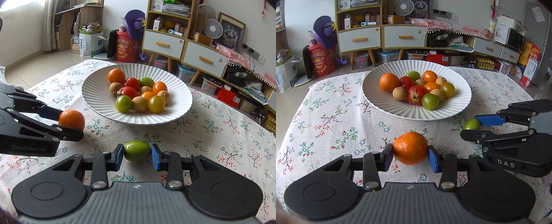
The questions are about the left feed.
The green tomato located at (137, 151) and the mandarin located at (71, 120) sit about 3.9 in from each other.
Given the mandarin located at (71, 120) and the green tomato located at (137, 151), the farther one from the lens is the mandarin.
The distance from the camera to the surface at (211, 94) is 40.2 in.
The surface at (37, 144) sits 3.2 in from the camera.
